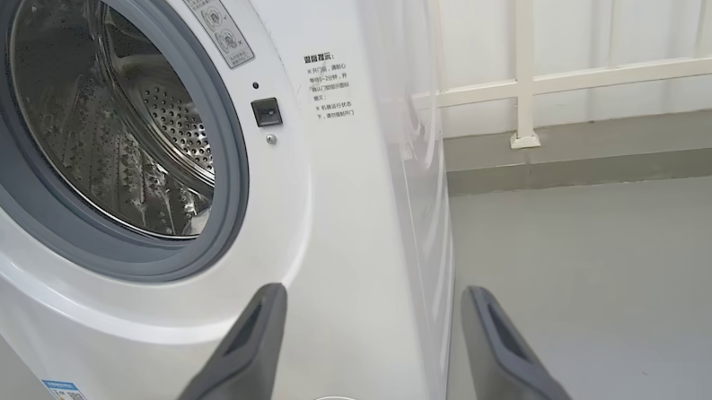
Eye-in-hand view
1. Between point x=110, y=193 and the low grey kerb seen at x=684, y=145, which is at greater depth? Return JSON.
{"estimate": "low grey kerb seen at x=684, y=145"}
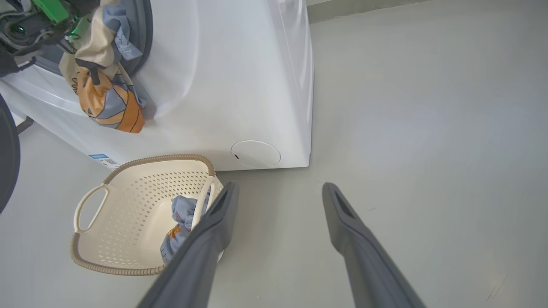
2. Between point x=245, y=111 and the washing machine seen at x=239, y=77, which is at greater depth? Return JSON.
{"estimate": "point x=245, y=111"}
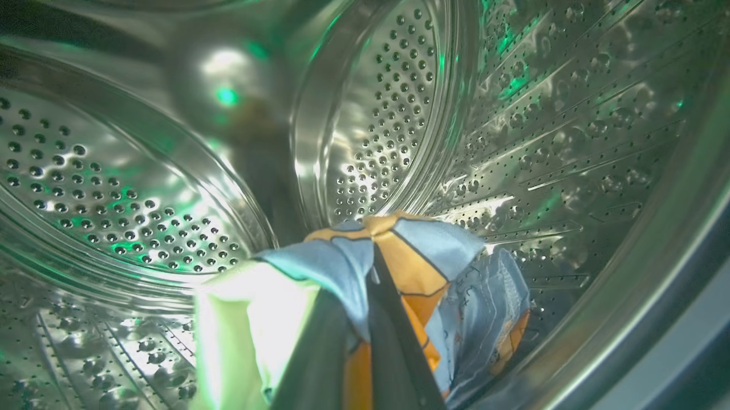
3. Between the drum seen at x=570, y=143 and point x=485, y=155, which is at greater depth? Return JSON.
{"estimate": "point x=485, y=155"}
